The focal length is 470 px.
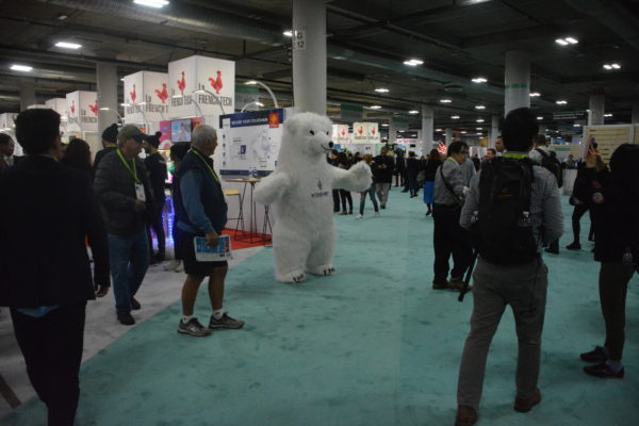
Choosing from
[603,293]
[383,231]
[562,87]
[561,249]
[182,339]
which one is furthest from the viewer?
[562,87]

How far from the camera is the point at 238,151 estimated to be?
28.1 ft

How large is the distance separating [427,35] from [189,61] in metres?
6.00

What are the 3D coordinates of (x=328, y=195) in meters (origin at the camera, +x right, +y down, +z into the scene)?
(0.10, -0.20, 5.25)

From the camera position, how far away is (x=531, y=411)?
100 inches

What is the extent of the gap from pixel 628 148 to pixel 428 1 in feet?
26.3

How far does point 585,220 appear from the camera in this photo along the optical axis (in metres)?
10.0

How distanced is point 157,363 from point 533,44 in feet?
43.2

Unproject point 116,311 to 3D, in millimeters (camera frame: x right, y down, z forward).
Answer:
(-1727, 839, 4023)

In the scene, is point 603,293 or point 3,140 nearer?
point 603,293

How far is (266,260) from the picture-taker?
6.39 metres

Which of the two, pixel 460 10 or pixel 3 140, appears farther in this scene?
pixel 460 10

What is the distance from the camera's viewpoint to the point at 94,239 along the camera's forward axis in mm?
2094

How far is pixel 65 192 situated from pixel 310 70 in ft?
21.0

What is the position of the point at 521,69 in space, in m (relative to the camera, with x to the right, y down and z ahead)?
(5.80, -4.12, 13.59)

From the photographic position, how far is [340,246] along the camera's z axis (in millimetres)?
7312

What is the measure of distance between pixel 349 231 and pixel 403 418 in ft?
20.5

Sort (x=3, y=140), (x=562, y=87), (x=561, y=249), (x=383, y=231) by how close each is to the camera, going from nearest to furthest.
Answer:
(x=3, y=140), (x=561, y=249), (x=383, y=231), (x=562, y=87)

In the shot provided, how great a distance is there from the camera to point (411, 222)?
9.95 metres

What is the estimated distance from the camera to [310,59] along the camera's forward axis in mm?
7863

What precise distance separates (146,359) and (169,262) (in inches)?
113

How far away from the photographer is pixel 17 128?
6.40 feet

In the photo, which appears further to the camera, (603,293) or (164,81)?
(164,81)
